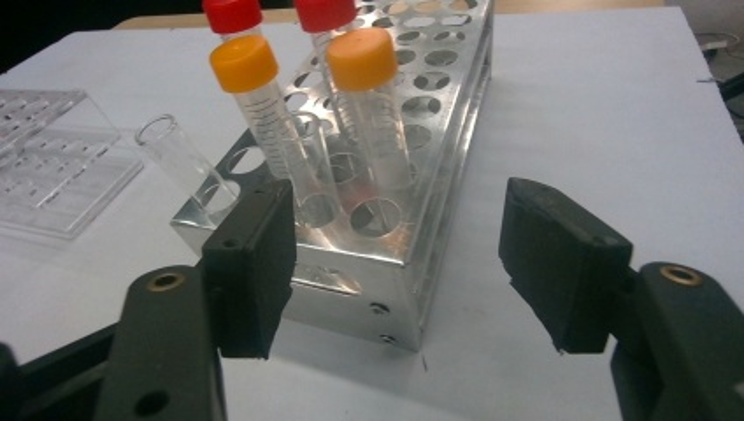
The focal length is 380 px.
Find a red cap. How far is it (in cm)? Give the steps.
Location: (239, 18)
Edges: (207, 17), (262, 17)
Size in pixels = 262 - 207 = 55 px
True size ≈ 2.1 cm
Distance = focal length × true size / size in pixels = 380 × 2.1 / 55 = 14.5 cm
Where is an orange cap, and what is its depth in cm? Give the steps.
Location: (241, 60)
Edges: (216, 76), (270, 52)
Size in pixels = √((270 - 216)² + (76 - 52)²) = 59 px
True size ≈ 2.0 cm
Distance = focal length × true size / size in pixels = 380 × 2.0 / 59 = 12.9 cm
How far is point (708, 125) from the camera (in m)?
0.25
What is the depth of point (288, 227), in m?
0.10
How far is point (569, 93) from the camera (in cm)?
29.1
